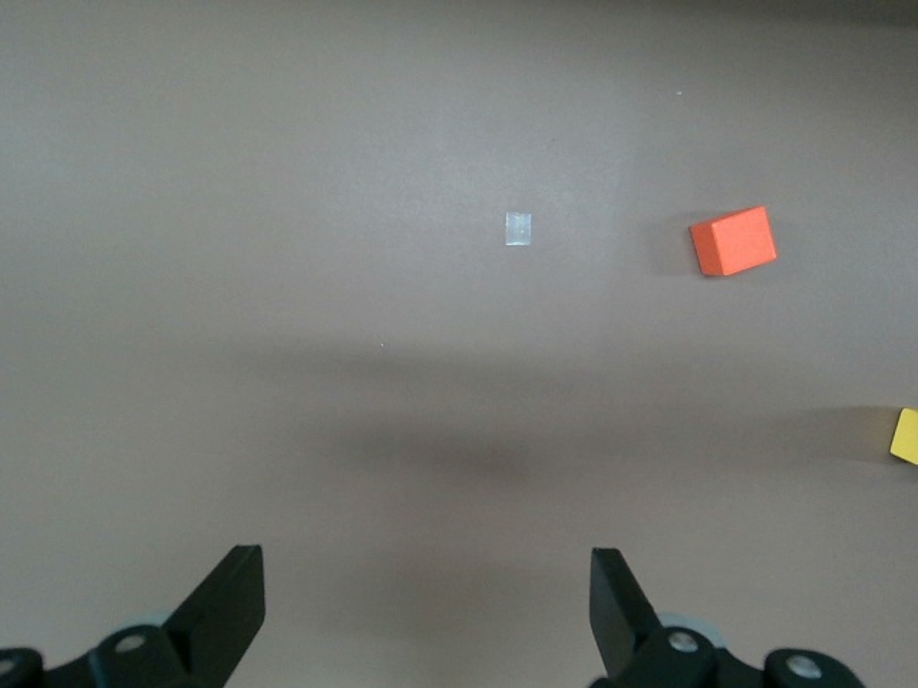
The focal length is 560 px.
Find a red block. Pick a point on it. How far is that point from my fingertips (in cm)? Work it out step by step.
Where the fingertips would meet: pixel (428, 560), depth ≈ 16.4 cm
Red block: pixel (735, 242), depth ≈ 47.8 cm
Ahead = object depth - fingertip depth = 47.8 - 16.4 = 31.4 cm
Right of the fingertips ≈ 24.5 cm
Down from the fingertips ≈ -15.5 cm
Total distance = √(ahead² + right² + down²) = √(31.4² + 24.5² + (-15.5)²) = 42.7 cm
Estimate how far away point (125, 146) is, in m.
0.508
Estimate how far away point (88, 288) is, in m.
0.531
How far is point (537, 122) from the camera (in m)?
0.505
